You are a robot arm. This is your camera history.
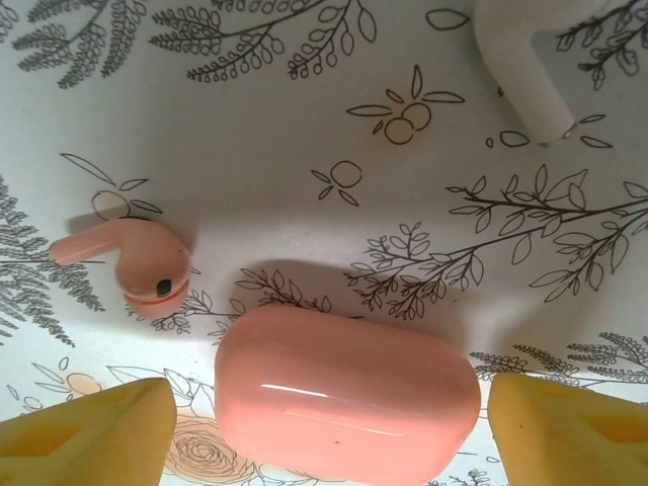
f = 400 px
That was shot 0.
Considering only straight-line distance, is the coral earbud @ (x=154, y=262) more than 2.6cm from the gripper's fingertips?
Yes.
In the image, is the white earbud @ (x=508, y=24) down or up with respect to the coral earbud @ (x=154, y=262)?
Up.
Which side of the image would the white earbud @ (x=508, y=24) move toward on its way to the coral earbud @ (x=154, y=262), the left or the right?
Left.
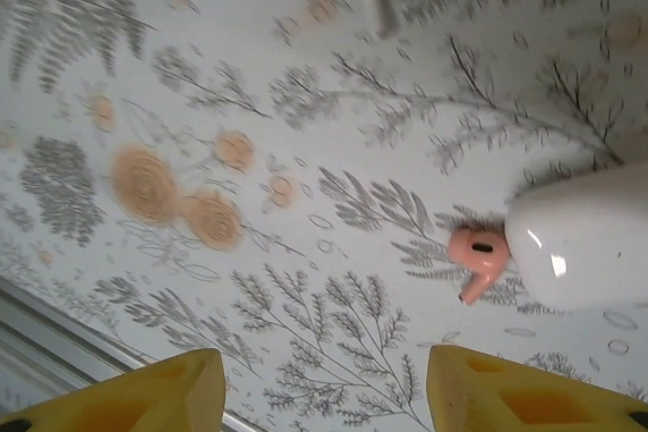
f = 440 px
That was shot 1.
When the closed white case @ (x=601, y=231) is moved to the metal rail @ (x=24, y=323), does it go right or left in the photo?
Left.
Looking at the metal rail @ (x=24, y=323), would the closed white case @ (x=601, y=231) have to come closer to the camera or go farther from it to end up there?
Farther.
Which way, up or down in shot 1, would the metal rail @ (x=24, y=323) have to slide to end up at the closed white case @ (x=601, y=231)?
Up.
